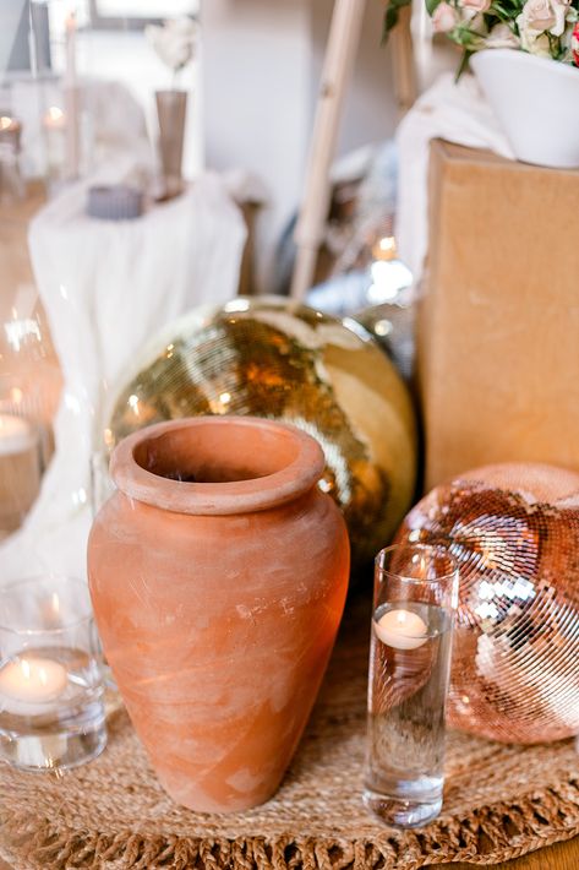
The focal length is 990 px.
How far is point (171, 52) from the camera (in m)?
2.004
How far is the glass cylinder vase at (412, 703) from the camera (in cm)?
88.6
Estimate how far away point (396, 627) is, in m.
0.870
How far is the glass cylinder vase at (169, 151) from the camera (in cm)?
202.1
